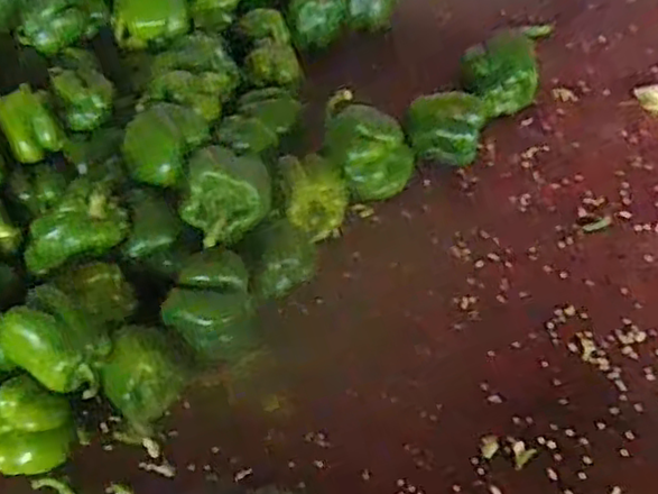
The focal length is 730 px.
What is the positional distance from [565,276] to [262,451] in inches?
12.66

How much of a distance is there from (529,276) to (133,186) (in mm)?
364

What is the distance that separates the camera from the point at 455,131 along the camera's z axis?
75.7 cm

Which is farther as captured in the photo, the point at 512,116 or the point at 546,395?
the point at 512,116

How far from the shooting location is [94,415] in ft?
1.855

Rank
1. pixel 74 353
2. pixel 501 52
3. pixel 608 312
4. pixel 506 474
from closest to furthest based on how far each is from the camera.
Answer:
1. pixel 74 353
2. pixel 506 474
3. pixel 608 312
4. pixel 501 52

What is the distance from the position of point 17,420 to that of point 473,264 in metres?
0.424

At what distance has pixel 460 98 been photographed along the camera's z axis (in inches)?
29.60

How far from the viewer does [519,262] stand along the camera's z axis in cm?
70.8

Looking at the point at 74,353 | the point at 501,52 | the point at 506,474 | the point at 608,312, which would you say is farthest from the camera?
the point at 501,52

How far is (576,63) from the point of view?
91.9cm

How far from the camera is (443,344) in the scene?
2.105ft

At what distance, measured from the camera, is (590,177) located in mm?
787

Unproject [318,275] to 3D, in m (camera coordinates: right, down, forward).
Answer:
(-0.012, 0.028, 0.686)

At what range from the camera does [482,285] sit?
68.6cm

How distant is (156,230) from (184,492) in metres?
0.220

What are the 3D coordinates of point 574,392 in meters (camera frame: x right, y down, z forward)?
(0.190, 0.118, 0.616)

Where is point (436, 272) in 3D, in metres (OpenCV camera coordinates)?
(0.094, 0.025, 0.697)

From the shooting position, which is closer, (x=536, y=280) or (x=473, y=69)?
(x=536, y=280)

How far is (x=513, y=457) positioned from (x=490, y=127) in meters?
0.380

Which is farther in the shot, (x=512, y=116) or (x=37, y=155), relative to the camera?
(x=512, y=116)

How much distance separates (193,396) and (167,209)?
16.5 centimetres

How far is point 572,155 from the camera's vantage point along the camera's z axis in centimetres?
80.9
